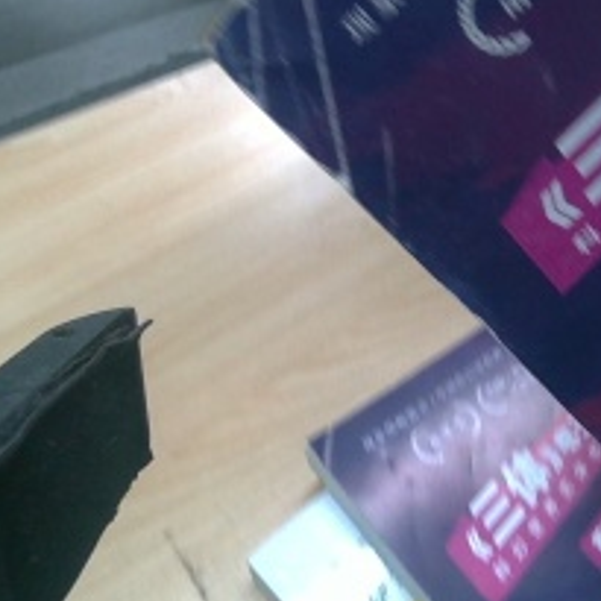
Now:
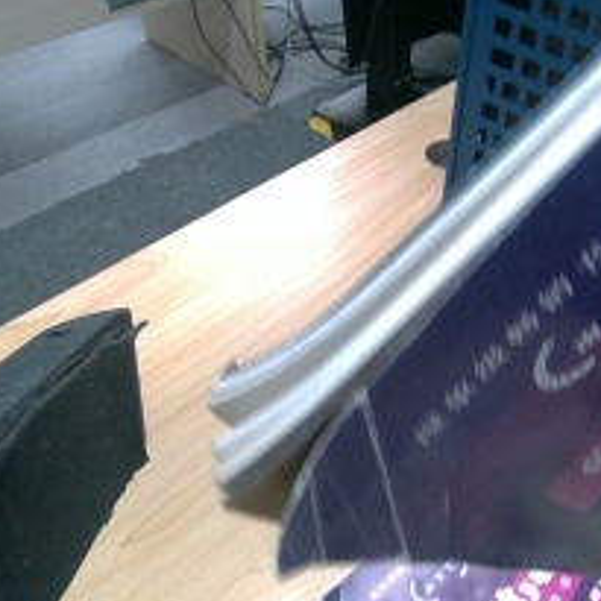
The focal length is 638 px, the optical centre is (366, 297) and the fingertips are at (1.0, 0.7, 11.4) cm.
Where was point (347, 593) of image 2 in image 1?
[335, 434]
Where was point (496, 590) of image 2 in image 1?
[512, 452]
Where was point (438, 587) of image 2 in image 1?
[444, 443]
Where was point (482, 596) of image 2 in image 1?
[494, 456]
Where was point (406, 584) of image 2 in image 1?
[406, 437]
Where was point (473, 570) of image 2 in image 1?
[487, 428]
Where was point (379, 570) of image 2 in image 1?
[377, 417]
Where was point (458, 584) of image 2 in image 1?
[469, 442]
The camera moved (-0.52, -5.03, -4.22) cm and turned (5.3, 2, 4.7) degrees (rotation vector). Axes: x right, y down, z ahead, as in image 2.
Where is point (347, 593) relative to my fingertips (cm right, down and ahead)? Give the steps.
Same point in image 1: (335, 434)
Lens distortion: small
With the camera's turn undone = (335, 434) rotated by (-5.3, -2, -4.7) degrees = (326, 501)
Parallax in y = 501 - 593 = -92 px
Pixels from centre = 501 - 297 = 204 px
Depth = (focal length · move down - pixels from centre · move ahead) / parallax = (638 · (-5.03) - 204 · (-4.22)) / (-92) = (-3209.14 - (-860.88)) / (-92) = -2348.26 / (-92) = 25.5 cm
Right of the camera = (x - centre x) · depth / focal length = (347 - 366) · 25.5 / 638 = -0.8 cm
Down from the camera = (y - centre y) · depth / focal length = (593 - 297) · 25.5 / 638 = 11.8 cm
Offset = (right, down, depth) - fingertips = (-0.8, 11.8, 25.5) - (1.0, 0.7, 11.4) = (-1.8, 11.1, 14.1) cm
Would closing now pinch that exact spot? no
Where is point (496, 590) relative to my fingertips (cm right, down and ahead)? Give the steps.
Same point in image 1: (512, 452)
Lens distortion: small
With the camera's turn undone = (512, 452) rotated by (-5.3, -2, -4.7) degrees = (507, 503)
Parallax in y = 503 - 590 = -87 px
Pixels from centre = 503 - 297 = 206 px
Depth = (focal length · move down - pixels from centre · move ahead) / parallax = (638 · (-5.03) - 206 · (-4.22)) / (-87) = (-3209.14 - (-869.32)) / (-87) = -2339.82 / (-87) = 26.9 cm
Right of the camera = (x - centre x) · depth / focal length = (496 - 366) · 26.9 / 638 = 5.5 cm
Down from the camera = (y - centre y) · depth / focal length = (590 - 297) · 26.9 / 638 = 12.4 cm
Offset = (right, down, depth) - fingertips = (5.5, 12.4, 26.9) - (1.0, 0.7, 11.4) = (4.5, 11.7, 15.5) cm
Would closing now pinch that exact spot? no
